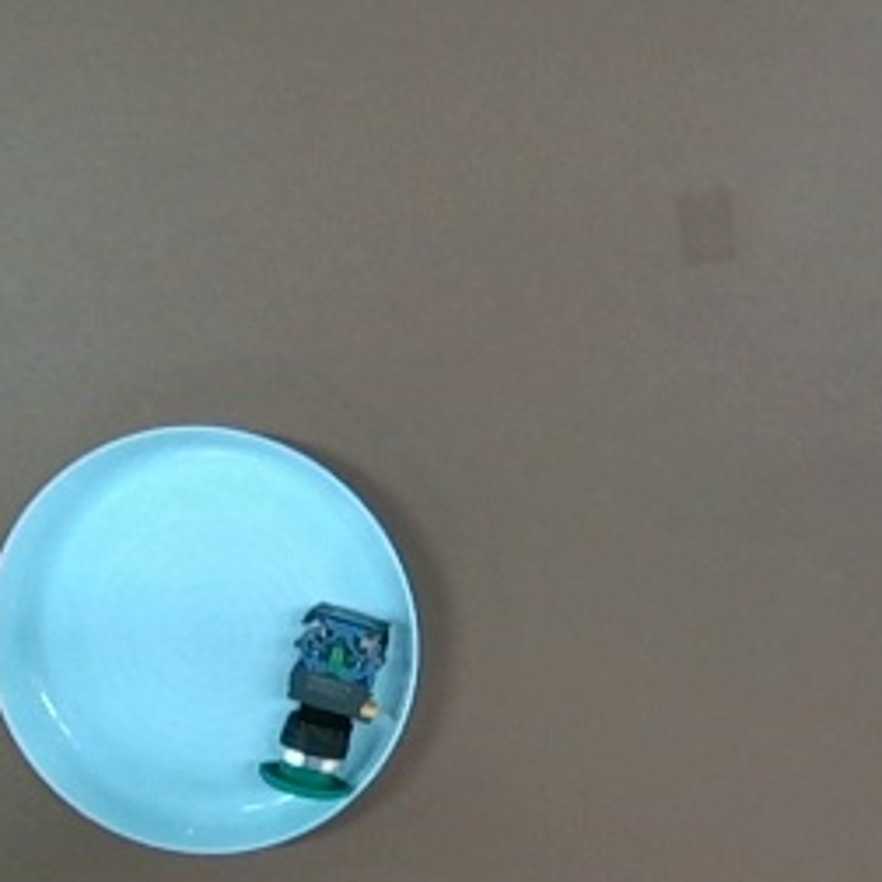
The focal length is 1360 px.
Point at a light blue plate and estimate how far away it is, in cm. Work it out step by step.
Pixel: (159, 572)
Edges: (203, 428), (203, 852)
Size in pixels = 852 − 428 = 424 px
Actual size ≈ 18.4 cm
Depth = focal length × actual size / size in pixels = 1360 × 18.4 / 424 = 59.0 cm
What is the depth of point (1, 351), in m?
0.58
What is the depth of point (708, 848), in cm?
60.5
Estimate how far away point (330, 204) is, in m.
0.57
